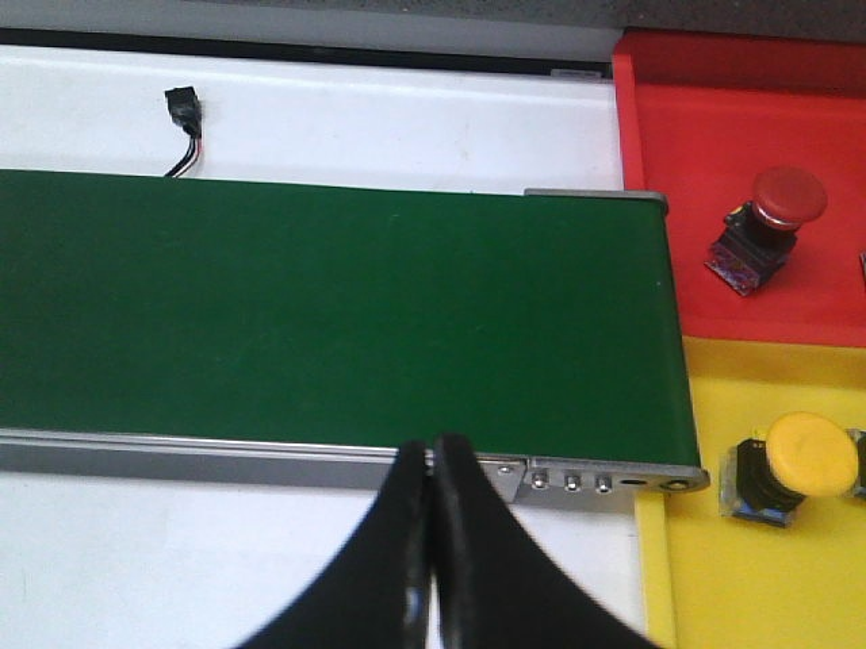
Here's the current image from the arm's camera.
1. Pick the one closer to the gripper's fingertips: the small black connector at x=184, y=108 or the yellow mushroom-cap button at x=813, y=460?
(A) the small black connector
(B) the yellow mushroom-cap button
(B) the yellow mushroom-cap button
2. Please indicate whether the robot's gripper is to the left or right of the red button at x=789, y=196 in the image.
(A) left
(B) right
(A) left
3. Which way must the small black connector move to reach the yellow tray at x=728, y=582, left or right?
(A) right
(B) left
(A) right
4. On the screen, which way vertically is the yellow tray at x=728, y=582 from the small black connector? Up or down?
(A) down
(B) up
(A) down
